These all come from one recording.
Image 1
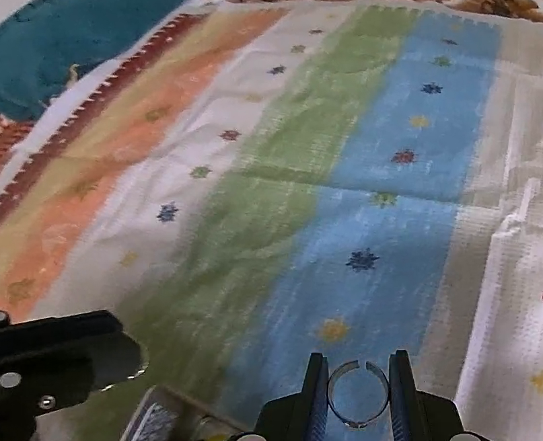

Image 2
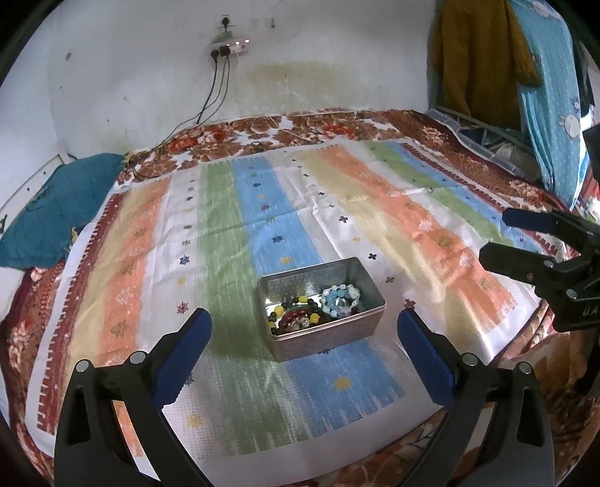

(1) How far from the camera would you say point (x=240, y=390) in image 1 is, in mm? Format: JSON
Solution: {"answer_mm": 253}
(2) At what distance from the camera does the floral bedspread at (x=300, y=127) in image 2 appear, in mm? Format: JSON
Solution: {"answer_mm": 910}
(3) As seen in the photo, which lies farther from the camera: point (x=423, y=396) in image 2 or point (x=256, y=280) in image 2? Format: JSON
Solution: {"answer": "point (x=256, y=280) in image 2"}
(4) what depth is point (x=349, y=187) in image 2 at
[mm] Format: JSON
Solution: {"answer_mm": 584}
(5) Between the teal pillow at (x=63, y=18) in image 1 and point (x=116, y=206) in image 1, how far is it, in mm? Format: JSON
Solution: {"answer_mm": 523}
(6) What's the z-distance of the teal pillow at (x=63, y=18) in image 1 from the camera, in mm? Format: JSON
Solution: {"answer_mm": 662}
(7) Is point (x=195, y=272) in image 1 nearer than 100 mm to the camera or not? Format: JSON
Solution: {"answer": false}
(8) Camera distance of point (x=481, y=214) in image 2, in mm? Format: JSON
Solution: {"answer_mm": 514}
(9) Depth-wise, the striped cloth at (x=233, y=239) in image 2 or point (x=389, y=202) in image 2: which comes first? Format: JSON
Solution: {"answer": "striped cloth at (x=233, y=239) in image 2"}
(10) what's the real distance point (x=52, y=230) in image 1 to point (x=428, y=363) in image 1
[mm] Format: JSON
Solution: {"answer_mm": 397}
